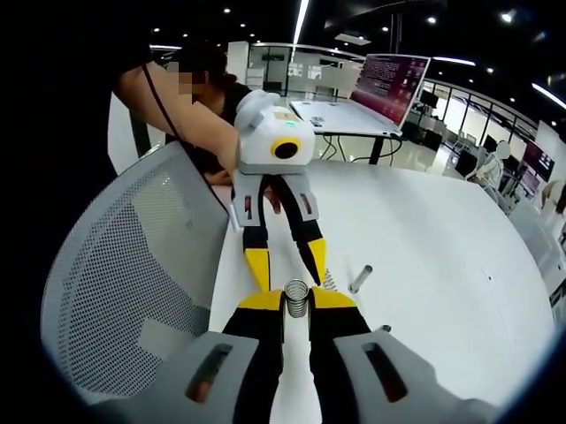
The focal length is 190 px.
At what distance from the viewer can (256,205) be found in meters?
0.185

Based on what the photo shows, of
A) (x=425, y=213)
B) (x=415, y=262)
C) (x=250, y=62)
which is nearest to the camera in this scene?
(x=415, y=262)

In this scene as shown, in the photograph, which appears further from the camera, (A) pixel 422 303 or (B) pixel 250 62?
(B) pixel 250 62

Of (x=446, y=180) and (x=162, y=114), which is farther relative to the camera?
(x=446, y=180)

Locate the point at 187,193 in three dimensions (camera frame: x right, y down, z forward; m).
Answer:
(-0.157, -0.026, 0.254)

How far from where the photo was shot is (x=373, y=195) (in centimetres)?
44.3

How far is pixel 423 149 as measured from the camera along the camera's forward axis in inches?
145.40

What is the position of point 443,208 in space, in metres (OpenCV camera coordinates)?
(0.468, -0.007, 0.433)

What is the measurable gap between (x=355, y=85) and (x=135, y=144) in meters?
2.358

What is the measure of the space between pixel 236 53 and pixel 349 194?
19.023ft

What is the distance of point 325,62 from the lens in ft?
13.312

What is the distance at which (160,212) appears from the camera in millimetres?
202

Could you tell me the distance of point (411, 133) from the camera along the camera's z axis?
12.366ft

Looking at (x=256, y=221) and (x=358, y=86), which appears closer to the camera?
(x=256, y=221)

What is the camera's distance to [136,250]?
158 mm

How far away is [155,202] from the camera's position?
7.70 inches

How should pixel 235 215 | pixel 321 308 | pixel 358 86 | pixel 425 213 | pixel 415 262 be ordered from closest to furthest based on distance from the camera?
pixel 321 308 < pixel 235 215 < pixel 415 262 < pixel 425 213 < pixel 358 86

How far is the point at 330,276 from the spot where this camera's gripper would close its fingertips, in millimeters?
149

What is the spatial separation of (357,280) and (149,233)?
274 mm

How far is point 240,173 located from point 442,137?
5.702 meters

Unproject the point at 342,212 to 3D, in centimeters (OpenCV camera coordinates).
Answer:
(11.0, 0.4, 38.4)

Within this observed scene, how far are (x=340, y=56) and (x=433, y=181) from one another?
5477 mm

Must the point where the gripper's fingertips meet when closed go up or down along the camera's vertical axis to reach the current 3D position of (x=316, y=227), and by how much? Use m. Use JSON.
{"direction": "up", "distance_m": 0.044}

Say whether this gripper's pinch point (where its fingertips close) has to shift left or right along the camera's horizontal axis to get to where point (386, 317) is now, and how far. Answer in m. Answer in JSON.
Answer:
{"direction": "right", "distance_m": 0.131}

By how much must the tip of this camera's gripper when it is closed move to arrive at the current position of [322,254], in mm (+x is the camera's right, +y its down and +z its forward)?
(29, -16, 63)

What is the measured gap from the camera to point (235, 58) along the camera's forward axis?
3867mm

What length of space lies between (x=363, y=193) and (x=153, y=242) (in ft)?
1.482
